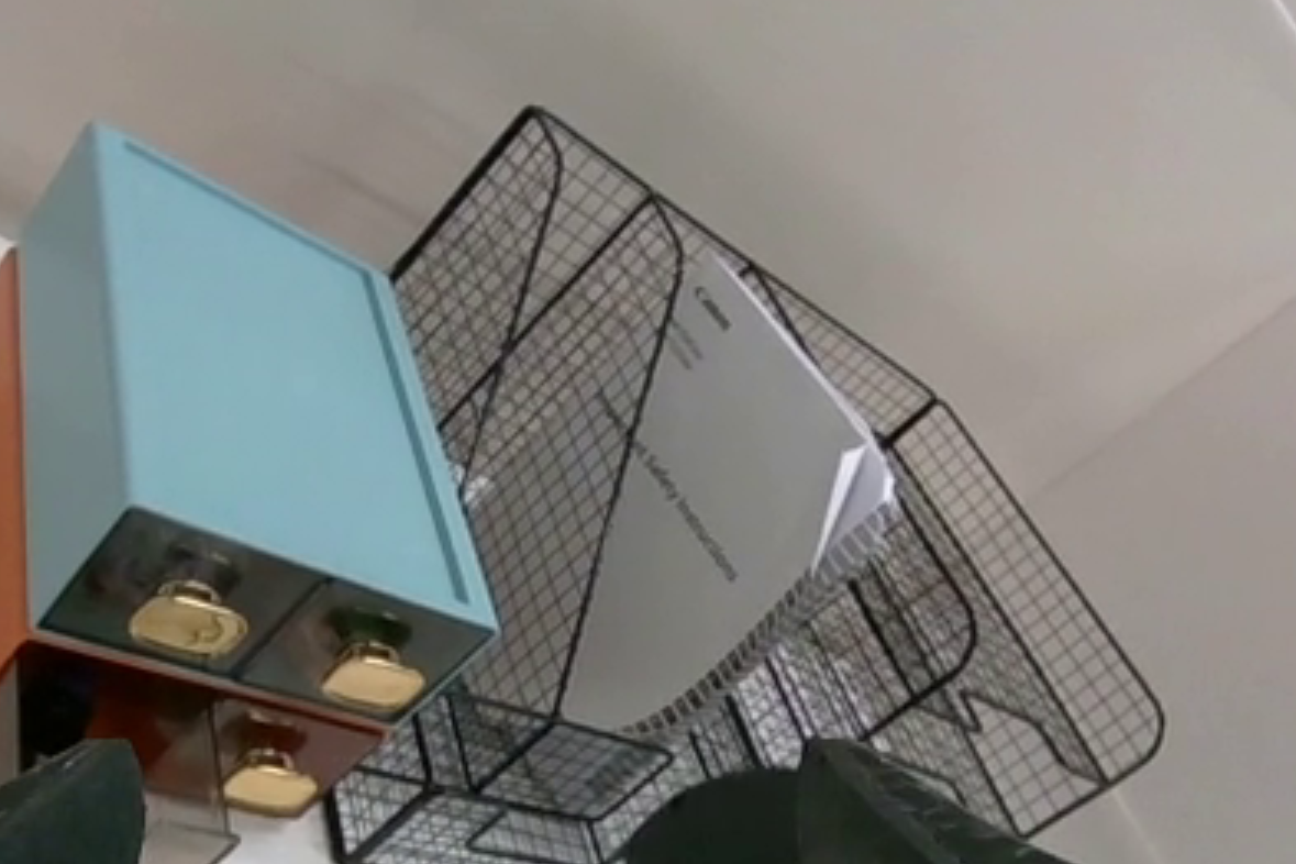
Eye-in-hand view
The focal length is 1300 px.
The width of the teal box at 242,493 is 17.2 centimeters.
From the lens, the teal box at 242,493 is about 45.3 centimeters away.
